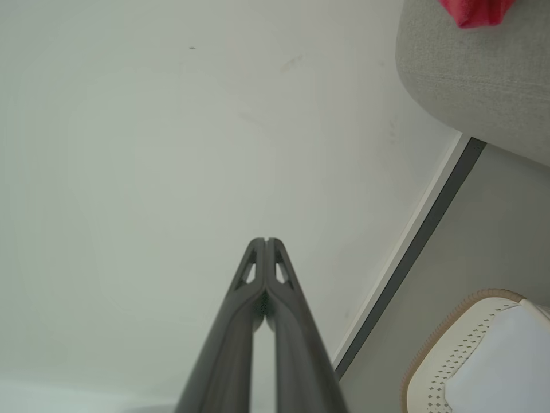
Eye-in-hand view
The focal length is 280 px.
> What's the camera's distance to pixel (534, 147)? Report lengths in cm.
23.3
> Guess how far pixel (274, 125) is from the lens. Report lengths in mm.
535
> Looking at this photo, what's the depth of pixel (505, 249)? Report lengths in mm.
503
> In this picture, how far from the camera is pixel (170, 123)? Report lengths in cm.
51.7
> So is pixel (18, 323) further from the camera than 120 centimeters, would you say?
no
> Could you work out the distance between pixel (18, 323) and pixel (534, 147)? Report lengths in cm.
107.9
